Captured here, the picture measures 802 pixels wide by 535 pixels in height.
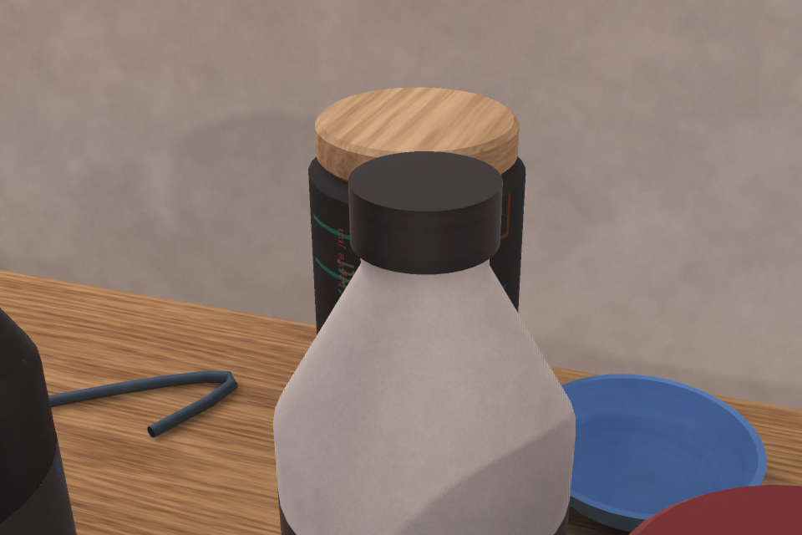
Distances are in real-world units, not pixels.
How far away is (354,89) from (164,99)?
143 mm

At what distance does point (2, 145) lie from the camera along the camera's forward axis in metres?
0.769

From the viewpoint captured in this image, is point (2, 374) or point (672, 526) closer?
point (672, 526)

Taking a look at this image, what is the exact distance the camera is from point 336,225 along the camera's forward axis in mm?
363

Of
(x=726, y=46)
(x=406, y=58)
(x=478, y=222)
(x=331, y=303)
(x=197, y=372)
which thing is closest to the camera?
(x=478, y=222)

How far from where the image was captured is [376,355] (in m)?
0.197

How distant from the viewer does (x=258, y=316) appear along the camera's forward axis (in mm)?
511

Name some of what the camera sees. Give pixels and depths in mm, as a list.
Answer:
- bowl (654, 447): 408 mm

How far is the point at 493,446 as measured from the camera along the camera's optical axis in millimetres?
197

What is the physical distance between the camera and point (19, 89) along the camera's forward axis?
2.428ft

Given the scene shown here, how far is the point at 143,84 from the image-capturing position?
703mm

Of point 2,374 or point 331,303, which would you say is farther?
point 331,303

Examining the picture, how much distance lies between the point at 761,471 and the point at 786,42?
0.935 feet

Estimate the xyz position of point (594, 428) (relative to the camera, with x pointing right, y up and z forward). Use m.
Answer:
(0.078, -0.065, 0.413)

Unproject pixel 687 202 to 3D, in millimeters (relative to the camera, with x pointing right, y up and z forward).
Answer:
(172, 39, 614)

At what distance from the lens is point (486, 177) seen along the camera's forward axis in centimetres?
19.8

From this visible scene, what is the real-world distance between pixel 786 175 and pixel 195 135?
38.6cm
